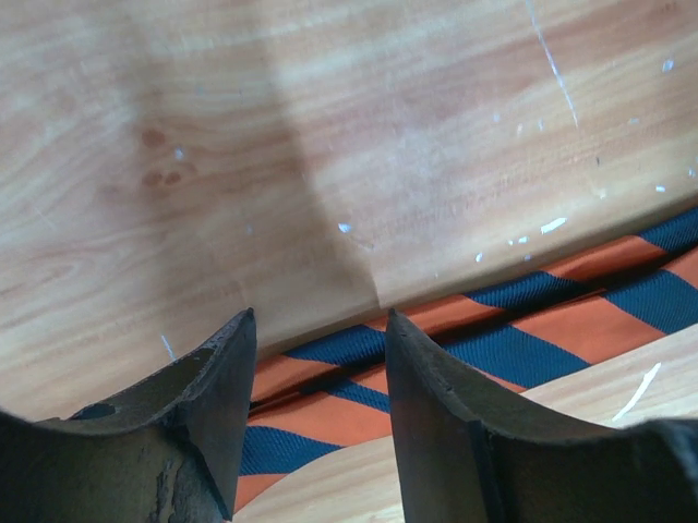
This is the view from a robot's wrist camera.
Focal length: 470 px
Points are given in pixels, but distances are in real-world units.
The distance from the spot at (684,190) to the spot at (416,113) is 10 centimeters.
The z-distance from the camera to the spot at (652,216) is 17 centimeters.
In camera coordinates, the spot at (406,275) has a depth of 16 centimeters.
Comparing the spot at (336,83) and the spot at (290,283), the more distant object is the spot at (290,283).
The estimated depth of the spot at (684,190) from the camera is 16 centimeters.
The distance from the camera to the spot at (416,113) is 13 centimeters.
